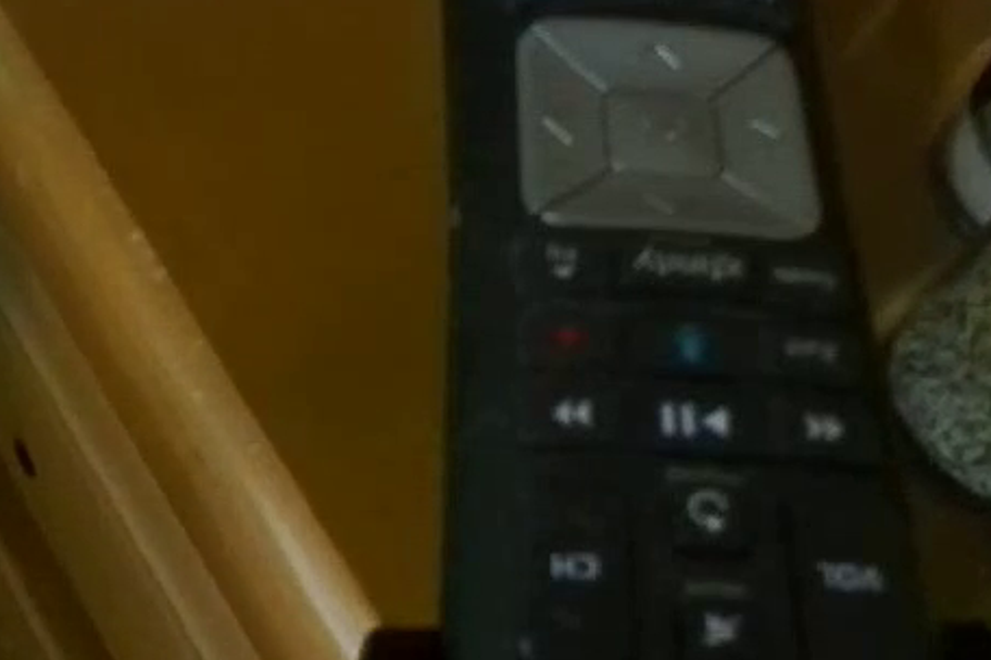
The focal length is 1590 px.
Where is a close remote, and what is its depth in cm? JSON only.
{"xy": [681, 550], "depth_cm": 15.3}
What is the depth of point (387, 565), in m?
0.238
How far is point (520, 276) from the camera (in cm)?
16.9
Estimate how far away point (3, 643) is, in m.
0.580
